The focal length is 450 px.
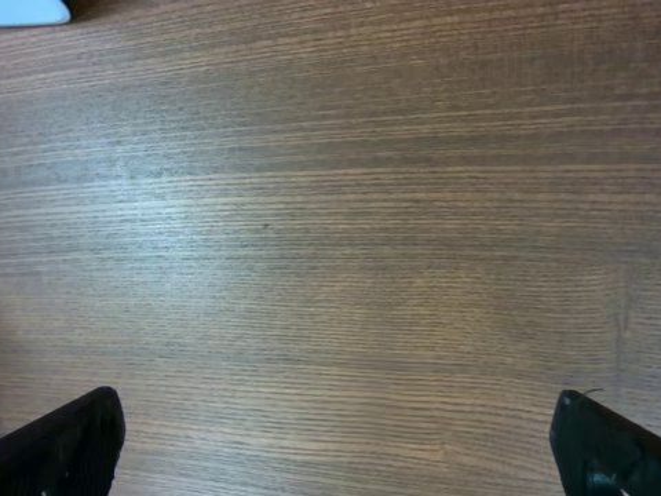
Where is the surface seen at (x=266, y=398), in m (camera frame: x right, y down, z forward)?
(-0.034, 0.080, 0.238)

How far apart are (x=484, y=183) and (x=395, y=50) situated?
0.253 ft

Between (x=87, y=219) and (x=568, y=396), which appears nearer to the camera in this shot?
(x=568, y=396)

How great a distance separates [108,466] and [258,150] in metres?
0.171

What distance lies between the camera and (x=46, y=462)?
0.071 m

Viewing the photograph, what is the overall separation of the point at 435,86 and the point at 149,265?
0.587 ft

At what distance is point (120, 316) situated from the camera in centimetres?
25.7

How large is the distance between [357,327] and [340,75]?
0.413 ft

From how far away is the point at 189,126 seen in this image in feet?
0.791

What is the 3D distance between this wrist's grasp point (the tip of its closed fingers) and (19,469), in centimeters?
5.5

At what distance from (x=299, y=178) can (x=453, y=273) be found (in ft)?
0.295

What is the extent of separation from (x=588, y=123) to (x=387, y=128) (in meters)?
0.090

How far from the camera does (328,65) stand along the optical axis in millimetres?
222

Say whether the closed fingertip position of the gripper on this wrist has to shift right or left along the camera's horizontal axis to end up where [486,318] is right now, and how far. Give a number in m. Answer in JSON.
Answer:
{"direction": "right", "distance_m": 0.073}

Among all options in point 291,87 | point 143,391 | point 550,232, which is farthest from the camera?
point 143,391

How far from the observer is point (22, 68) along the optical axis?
0.869 feet

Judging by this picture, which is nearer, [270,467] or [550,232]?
[550,232]

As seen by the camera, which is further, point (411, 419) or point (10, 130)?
point (10, 130)

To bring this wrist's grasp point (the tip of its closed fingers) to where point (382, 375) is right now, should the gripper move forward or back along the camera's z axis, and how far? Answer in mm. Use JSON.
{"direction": "forward", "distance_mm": 128}

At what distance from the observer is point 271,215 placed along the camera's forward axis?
0.232 meters

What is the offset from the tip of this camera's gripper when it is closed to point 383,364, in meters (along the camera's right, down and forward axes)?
(0.025, 0.023, 0.128)

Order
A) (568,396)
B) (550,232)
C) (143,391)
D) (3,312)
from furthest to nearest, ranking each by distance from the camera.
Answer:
(3,312)
(143,391)
(550,232)
(568,396)

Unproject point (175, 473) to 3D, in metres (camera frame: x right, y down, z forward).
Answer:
(-0.088, 0.128, 0.254)

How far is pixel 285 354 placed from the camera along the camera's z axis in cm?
23.5

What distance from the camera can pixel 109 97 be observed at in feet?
0.827

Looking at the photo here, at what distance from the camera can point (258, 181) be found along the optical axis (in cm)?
23.3

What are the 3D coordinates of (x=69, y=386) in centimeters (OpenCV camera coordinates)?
(-15.6, 8.3, 26.8)
